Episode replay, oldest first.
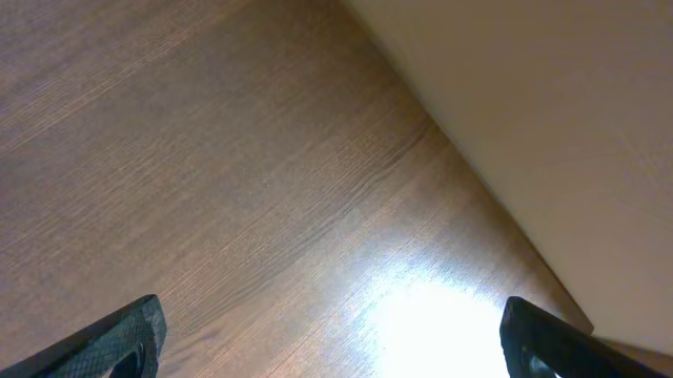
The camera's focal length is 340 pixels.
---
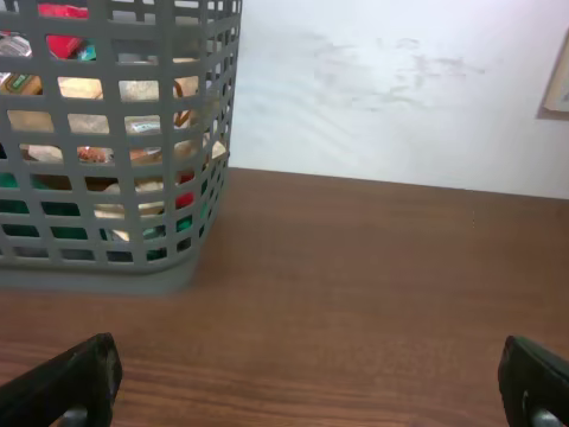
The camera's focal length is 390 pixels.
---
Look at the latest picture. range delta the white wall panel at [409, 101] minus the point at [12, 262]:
22.7 cm
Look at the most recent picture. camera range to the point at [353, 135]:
58.9 cm
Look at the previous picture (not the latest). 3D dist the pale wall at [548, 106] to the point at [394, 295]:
26.7 cm
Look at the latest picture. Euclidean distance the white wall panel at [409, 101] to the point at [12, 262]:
50.9 cm
